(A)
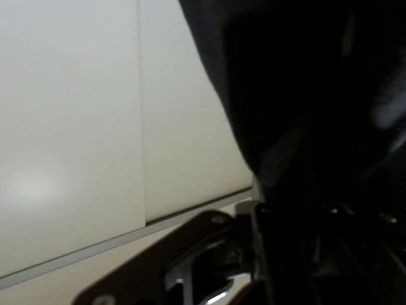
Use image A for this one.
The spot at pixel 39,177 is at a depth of 1.75 m.
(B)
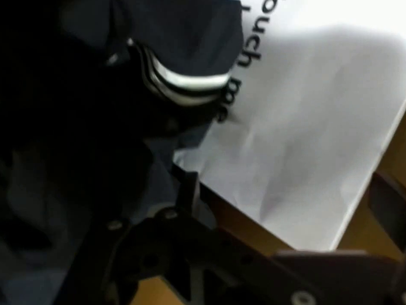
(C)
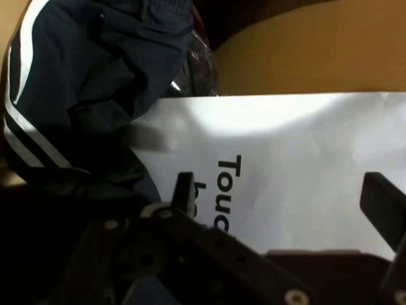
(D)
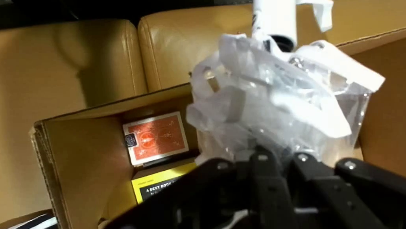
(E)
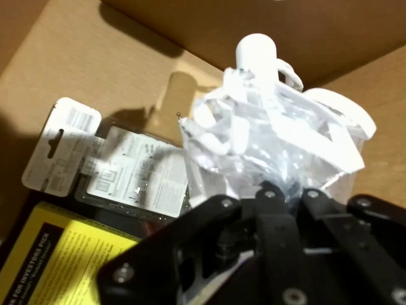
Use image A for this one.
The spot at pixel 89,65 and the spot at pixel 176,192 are 0.96 m apart.
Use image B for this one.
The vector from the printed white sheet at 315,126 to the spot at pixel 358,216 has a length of 0.07 m.
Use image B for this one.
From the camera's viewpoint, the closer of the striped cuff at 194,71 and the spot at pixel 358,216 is the spot at pixel 358,216.
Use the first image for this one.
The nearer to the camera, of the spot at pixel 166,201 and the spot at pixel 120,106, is the spot at pixel 120,106.
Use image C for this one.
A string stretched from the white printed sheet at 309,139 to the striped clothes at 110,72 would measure 0.19 m.
